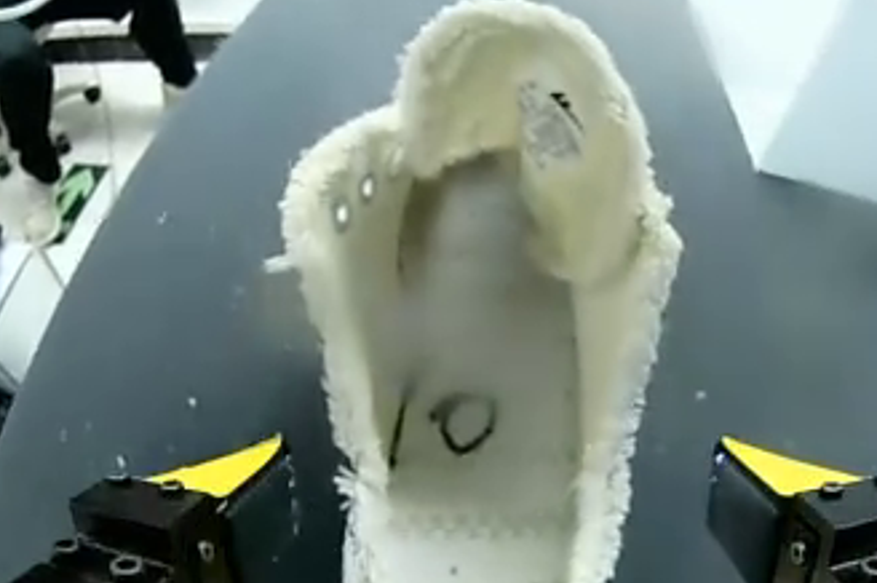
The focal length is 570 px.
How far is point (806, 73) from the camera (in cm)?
28.5
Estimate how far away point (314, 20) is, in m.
0.379
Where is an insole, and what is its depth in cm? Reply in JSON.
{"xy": [485, 442], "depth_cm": 18.5}
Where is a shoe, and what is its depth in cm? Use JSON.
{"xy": [485, 247], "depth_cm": 24.9}
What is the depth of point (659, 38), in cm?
44.3
